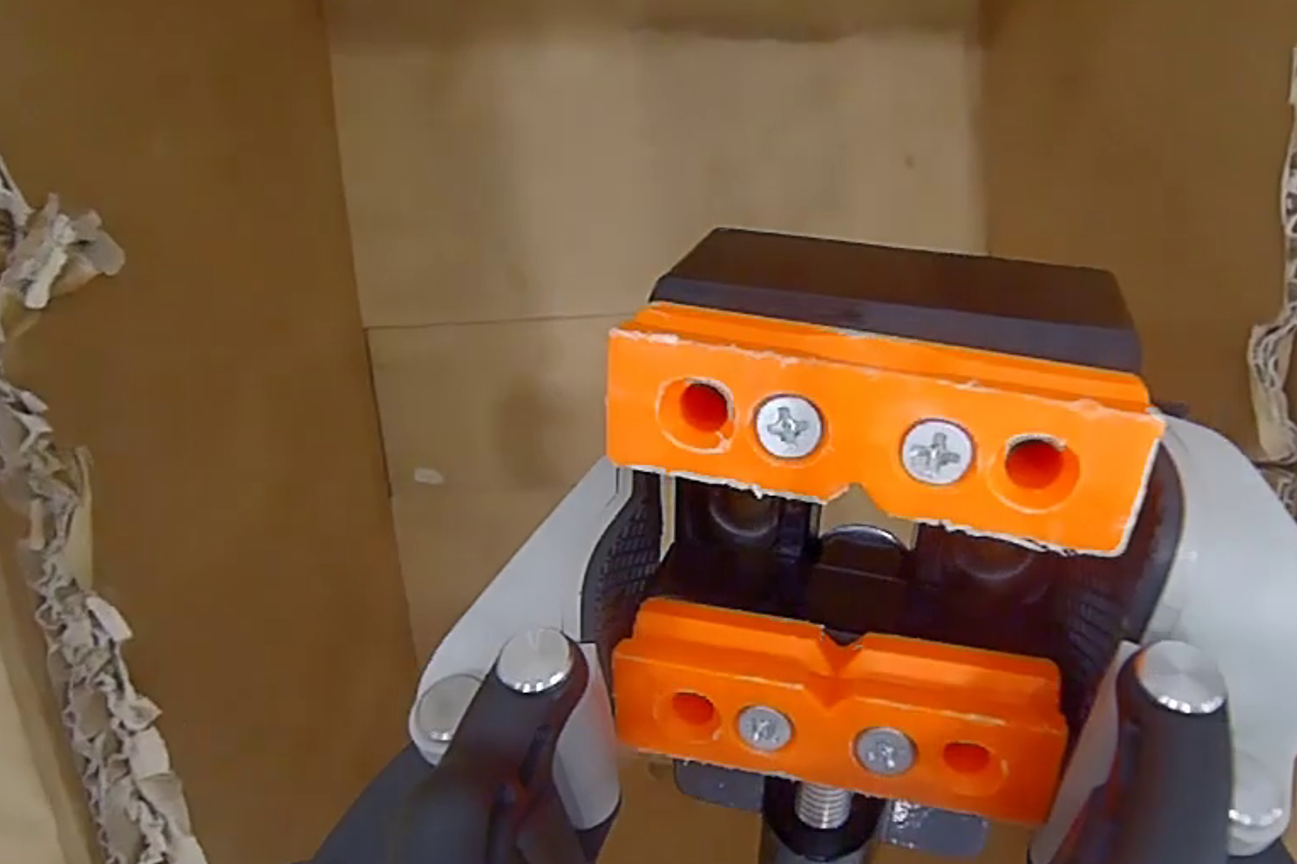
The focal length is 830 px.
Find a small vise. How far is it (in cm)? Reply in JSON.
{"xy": [883, 430], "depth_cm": 8.3}
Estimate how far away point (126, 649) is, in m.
0.161
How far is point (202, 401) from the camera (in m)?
0.194
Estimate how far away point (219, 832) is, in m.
0.185
